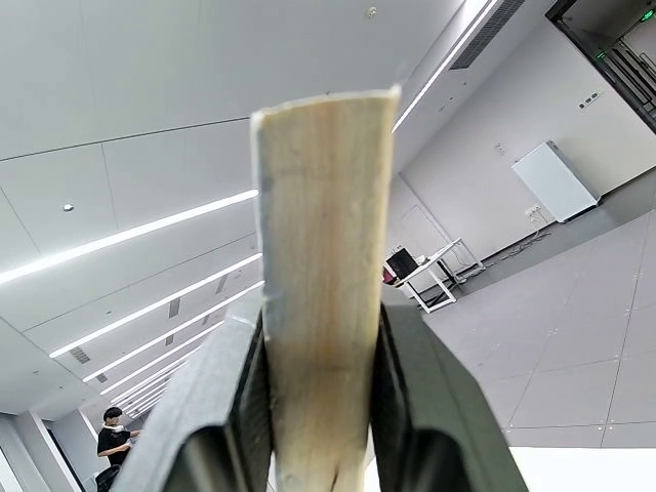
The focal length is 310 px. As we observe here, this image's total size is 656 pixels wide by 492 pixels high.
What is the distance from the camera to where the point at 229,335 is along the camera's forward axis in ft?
0.216

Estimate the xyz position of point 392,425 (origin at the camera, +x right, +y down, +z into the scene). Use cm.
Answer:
(1.2, 3.0, 5.8)

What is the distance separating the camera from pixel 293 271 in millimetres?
61

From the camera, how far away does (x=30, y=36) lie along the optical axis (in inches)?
46.24

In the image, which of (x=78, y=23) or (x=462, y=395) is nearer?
(x=462, y=395)

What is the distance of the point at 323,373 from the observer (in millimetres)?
66

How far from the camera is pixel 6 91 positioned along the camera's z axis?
4.150 ft

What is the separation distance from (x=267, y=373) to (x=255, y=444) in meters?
0.013

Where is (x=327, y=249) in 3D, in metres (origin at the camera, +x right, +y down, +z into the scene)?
(0.000, -0.003, 0.060)

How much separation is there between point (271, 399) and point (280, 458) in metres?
0.017

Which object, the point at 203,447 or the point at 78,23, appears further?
the point at 78,23

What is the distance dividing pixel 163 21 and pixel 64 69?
48.3 centimetres

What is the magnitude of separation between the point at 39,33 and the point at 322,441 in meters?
1.854

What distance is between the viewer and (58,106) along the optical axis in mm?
1442

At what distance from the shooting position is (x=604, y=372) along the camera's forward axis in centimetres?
128.6

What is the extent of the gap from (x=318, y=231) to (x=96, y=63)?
191.5 centimetres

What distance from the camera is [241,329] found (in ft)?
0.220

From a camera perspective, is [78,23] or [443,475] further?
[78,23]

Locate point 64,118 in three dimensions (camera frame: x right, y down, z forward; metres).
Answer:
(-1.273, -0.712, 1.498)

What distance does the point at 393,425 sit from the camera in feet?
0.191

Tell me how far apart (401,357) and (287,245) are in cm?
3.1
